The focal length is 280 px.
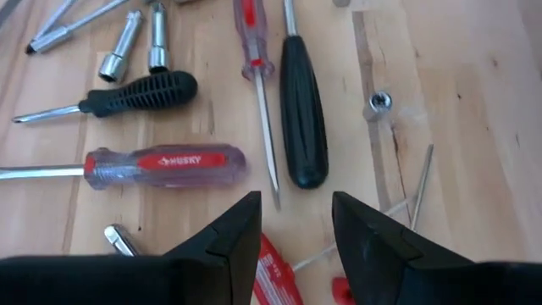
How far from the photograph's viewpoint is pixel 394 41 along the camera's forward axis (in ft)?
0.718

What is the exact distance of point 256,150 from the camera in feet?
0.669

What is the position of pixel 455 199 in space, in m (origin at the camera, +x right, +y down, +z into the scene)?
(0.124, 0.031, 0.185)

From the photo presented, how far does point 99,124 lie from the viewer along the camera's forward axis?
21.9 centimetres

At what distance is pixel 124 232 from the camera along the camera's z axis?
0.630 feet

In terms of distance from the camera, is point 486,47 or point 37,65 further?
point 37,65

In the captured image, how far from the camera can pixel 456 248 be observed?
17.7 cm

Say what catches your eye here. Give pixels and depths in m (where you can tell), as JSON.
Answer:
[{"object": "black-handled screwdriver", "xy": [303, 108], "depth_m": 0.183}, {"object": "red-handled pliers", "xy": [279, 275], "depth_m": 0.167}, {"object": "clear red Husky screwdriver", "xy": [162, 165]}]

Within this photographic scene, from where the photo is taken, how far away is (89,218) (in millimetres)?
200

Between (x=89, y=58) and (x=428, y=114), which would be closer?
(x=428, y=114)

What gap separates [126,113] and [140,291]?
0.215m

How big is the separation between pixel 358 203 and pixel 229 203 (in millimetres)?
120

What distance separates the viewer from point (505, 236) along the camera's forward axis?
176mm

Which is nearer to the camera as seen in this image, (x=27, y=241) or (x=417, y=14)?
(x=27, y=241)

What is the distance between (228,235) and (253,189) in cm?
12.9

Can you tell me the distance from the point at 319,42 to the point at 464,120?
4.89 inches

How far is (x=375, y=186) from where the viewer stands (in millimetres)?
191

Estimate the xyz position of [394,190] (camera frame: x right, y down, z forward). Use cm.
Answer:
(8.5, 2.5, 18.9)
